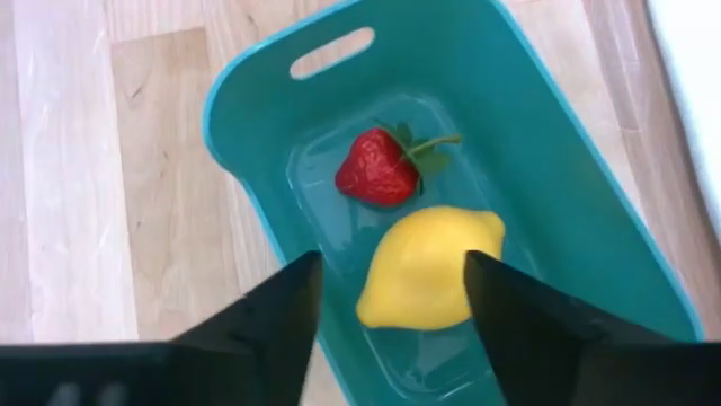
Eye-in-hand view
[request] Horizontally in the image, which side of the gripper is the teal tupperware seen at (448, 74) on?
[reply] right
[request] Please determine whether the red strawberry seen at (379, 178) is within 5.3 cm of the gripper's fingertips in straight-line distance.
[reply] yes
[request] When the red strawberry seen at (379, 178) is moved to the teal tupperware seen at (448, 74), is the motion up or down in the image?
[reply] up
